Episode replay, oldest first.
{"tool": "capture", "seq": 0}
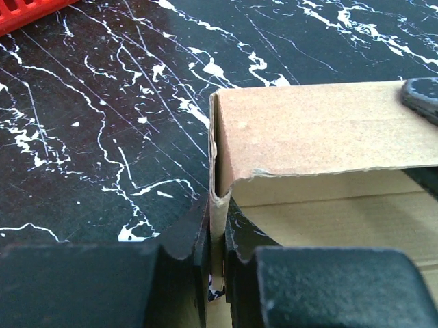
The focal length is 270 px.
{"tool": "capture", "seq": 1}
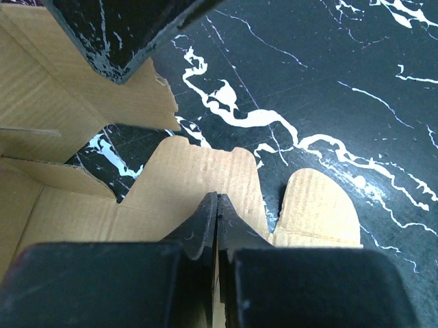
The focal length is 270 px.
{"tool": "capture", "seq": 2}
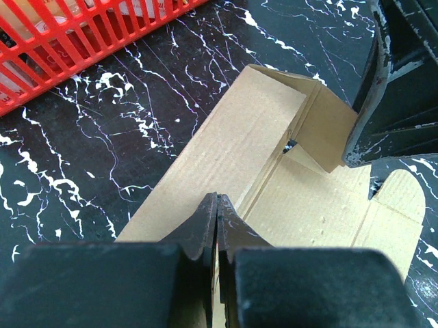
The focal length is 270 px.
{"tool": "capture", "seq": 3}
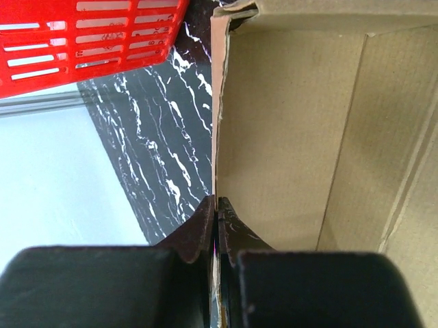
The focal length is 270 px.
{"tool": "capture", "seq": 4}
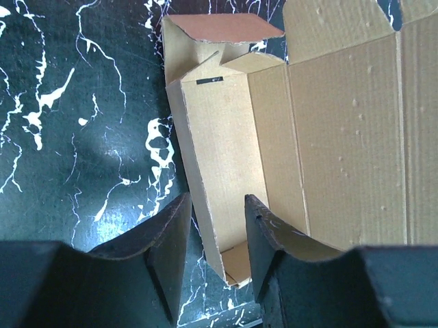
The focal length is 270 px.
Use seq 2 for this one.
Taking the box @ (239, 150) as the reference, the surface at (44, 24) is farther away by 7.5 cm.
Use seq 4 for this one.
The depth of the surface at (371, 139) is 18.7 cm.
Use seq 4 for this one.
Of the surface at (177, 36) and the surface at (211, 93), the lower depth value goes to the surface at (177, 36).
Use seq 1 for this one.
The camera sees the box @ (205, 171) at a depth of 16.0 cm.
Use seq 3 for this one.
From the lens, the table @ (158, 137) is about 39.9 cm away.
